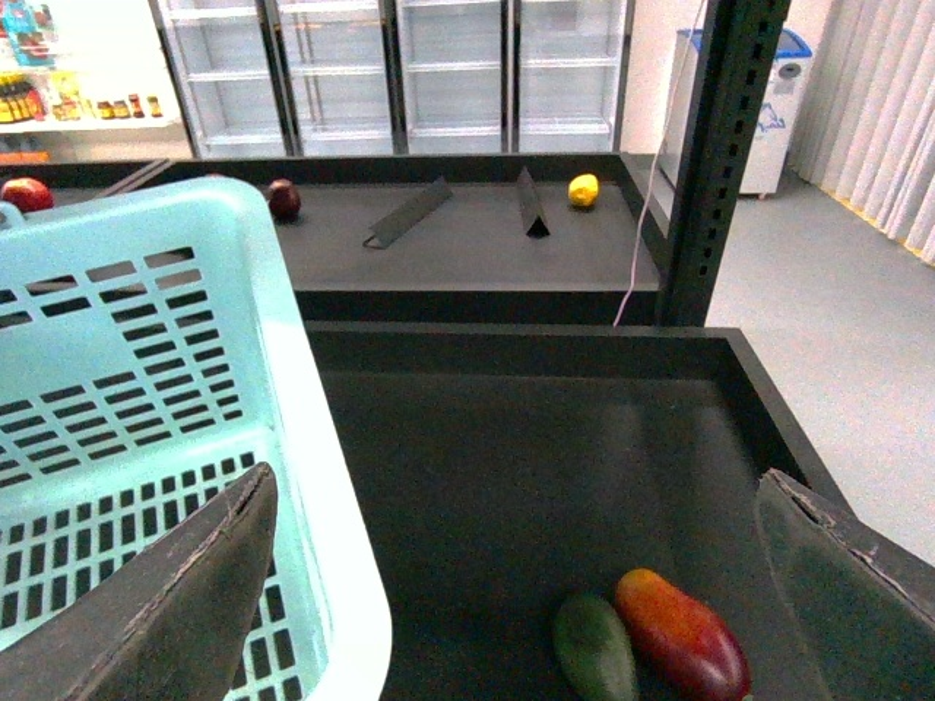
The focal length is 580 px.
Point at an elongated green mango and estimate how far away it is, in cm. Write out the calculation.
Pixel: (596, 654)
Edge pixels: (555, 654), (631, 643)
Apparent span = sqrt((631 - 555)**2 + (654 - 643)**2) = 77 px
Real span ~ 5.9 cm
Depth = focal length * real span / apparent span = 580 * 5.9 / 77 = 44.4 cm
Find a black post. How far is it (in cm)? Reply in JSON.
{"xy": [716, 161], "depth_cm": 68.0}
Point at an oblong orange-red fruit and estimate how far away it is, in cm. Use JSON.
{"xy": [681, 638], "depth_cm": 45.0}
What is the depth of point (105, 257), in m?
0.302
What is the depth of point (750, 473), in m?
0.664
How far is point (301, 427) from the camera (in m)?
0.201
